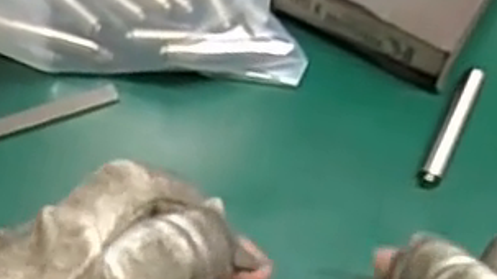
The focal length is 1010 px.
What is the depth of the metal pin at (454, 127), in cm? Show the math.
Endpoints: (479, 67), (424, 188)
Actual size ≈ 4.5 cm
Apparent size = √((479 − 424)² + (188 − 67)²) = 133 px
Distance = focal length × actual size ÷ apparent size = 1010 × 4.5 ÷ 133 = 34.2 cm
